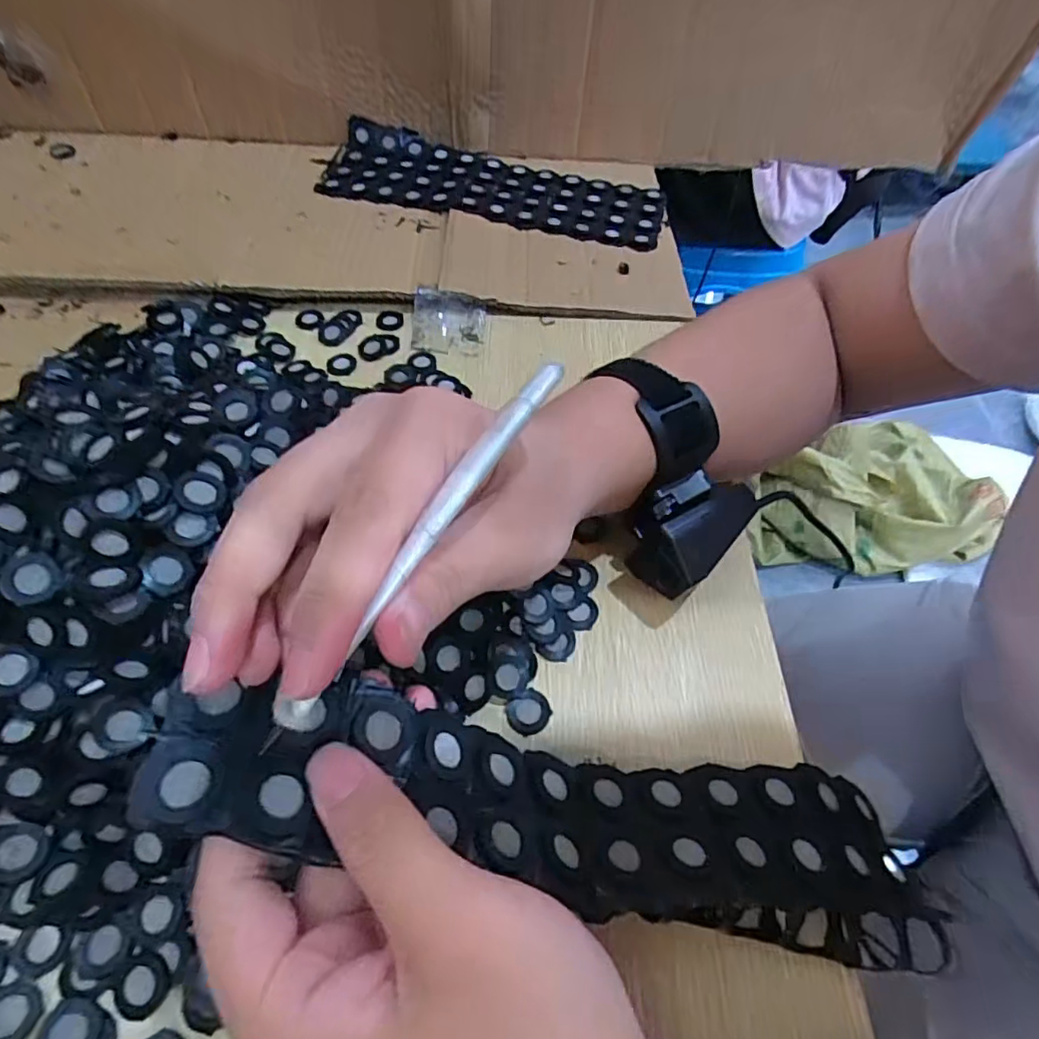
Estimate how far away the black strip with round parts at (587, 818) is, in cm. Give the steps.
Opposite edges: (140, 764), (943, 915)
True size ≈ 27.7 cm
Size in the image = √((943 − 140)² + (915 − 764)²) = 817 px
Focal length ≈ 610 px
Distance from the camera = focal length × true size ÷ size in the image = 610 × 27.7 ÷ 817 = 20.7 cm
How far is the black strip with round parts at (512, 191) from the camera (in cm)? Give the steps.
Opposite edges: (333, 153), (661, 231)
True size ≈ 28.1 cm
Size in the image = √((661 − 333)² + (231 − 153)²) = 337 px
Distance from the camera = focal length × true size ÷ size in the image = 610 × 28.1 ÷ 337 = 50.9 cm
